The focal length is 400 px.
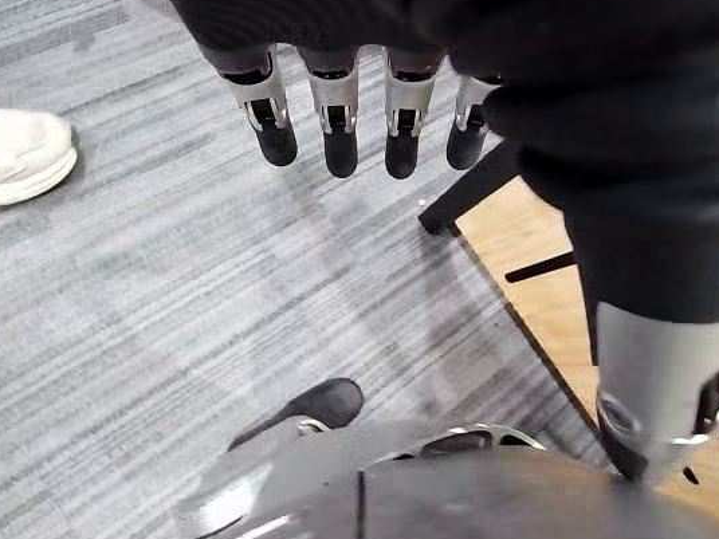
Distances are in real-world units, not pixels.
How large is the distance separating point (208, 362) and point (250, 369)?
0.053 meters

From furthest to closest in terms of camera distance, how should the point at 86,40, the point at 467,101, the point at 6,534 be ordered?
1. the point at 86,40
2. the point at 6,534
3. the point at 467,101

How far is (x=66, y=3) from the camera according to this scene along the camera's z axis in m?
0.654

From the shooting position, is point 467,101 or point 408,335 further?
point 408,335

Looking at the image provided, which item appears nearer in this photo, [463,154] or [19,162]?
[463,154]

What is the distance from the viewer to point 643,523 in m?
0.085

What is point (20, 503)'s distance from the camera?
0.467 m

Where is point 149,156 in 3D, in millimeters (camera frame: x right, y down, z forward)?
(-302, -164, 606)

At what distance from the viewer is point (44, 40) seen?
63.2 cm

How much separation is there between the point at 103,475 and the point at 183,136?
46.0 cm

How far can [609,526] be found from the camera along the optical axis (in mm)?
86

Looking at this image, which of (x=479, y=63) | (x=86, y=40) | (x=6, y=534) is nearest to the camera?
(x=479, y=63)

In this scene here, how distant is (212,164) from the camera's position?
0.620m

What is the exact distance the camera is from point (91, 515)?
0.476 metres

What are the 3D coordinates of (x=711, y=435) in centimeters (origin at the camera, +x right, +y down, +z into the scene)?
(6.7, 3.2, 7.4)

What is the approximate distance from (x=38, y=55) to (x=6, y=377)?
18.16 inches

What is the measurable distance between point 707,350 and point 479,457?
0.286 feet

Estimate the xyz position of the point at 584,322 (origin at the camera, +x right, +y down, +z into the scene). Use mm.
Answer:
(301, 71, 527)

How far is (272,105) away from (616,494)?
156 millimetres

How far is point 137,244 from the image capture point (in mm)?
568

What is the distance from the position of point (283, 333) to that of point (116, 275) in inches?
8.98

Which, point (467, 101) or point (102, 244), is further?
point (102, 244)

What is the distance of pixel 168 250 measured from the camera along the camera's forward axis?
0.573 metres
